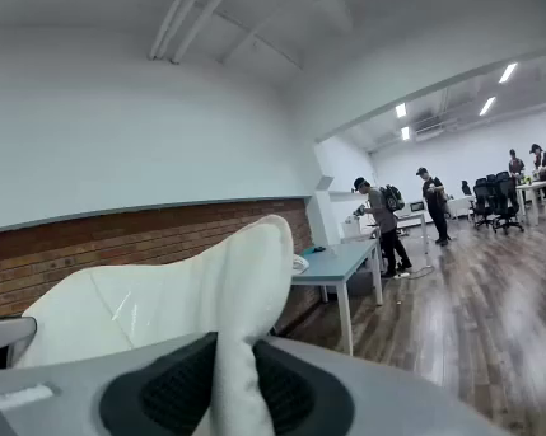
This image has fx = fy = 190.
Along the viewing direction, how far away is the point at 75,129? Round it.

0.7 m

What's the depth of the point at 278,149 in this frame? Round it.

2.2 m

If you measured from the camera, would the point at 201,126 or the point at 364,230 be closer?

the point at 201,126

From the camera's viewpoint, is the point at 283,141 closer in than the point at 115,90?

no

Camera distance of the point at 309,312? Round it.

2.2 m

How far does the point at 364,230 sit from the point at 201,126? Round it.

2.7 m

